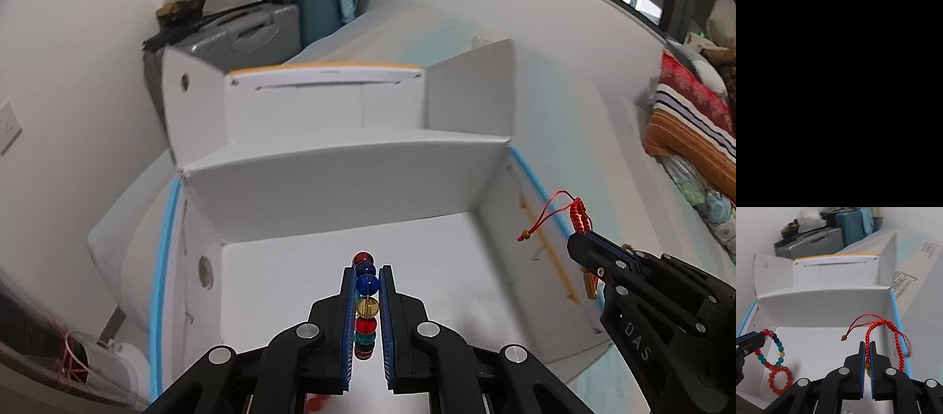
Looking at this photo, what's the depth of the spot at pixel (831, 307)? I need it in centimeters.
29.3
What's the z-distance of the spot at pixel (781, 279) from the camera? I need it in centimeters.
42.1
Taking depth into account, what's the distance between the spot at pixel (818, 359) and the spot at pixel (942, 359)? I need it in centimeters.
29.6
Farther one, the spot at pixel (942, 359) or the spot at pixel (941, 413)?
spot at pixel (942, 359)
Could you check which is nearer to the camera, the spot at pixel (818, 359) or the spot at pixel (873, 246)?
spot at pixel (818, 359)
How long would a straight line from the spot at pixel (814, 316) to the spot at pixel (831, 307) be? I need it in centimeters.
5.6
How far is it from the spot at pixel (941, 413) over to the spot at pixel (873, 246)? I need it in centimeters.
85.8
